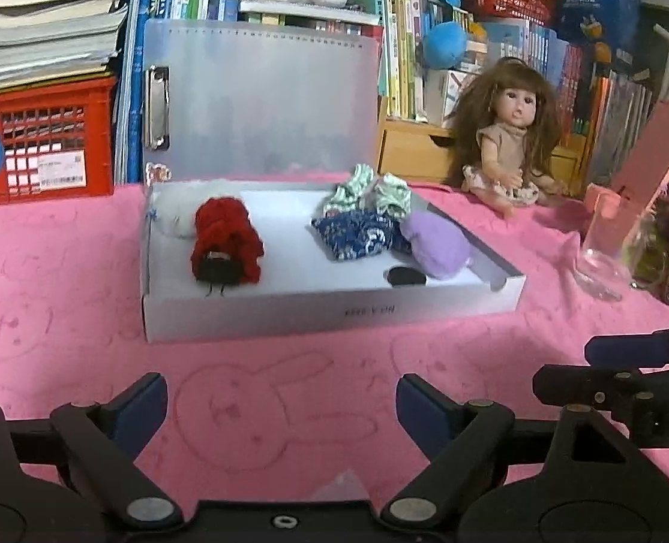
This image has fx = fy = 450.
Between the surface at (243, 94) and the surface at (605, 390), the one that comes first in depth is the surface at (605, 390).
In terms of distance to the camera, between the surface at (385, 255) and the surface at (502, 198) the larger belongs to the surface at (502, 198).
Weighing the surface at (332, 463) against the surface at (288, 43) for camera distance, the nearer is the surface at (332, 463).
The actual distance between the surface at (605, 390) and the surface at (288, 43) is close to 21 inches.
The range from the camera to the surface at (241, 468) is 8 inches.
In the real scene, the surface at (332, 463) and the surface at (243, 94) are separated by 18 inches, point to point.
